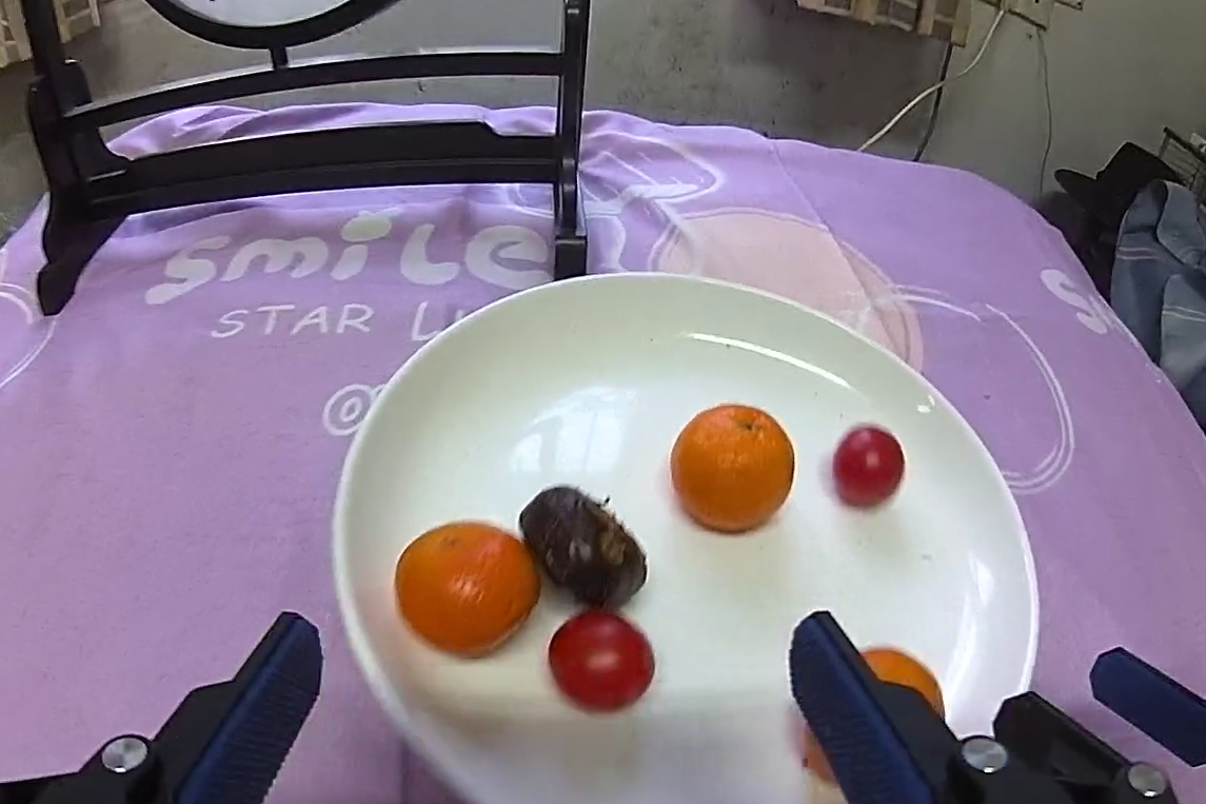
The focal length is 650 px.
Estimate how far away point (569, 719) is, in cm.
18.6
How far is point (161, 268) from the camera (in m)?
0.343
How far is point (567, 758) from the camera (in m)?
0.177
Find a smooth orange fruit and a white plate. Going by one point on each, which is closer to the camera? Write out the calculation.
Smooth orange fruit: at (730, 462), depth ≈ 21.7 cm
White plate: at (572, 380), depth ≈ 27.8 cm
Comparison: 21.7 < 27.8
Closer to the camera: smooth orange fruit
